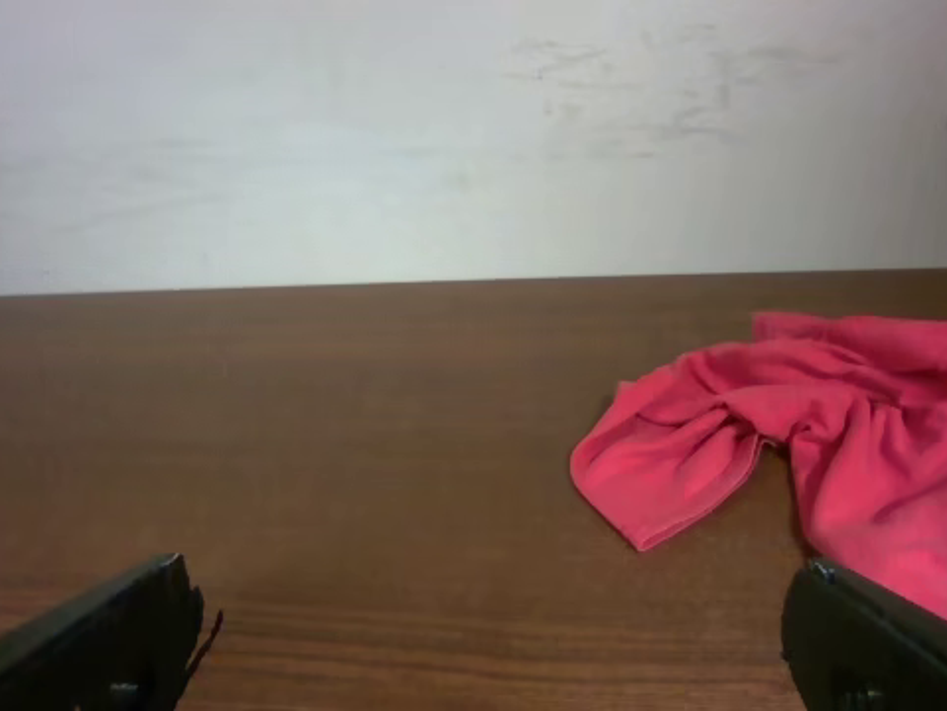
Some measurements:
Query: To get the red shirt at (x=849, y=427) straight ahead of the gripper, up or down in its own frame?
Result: down
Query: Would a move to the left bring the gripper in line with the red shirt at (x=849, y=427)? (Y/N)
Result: N
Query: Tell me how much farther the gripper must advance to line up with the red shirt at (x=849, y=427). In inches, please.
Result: 9.2
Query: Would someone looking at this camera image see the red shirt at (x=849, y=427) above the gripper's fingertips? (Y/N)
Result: Y
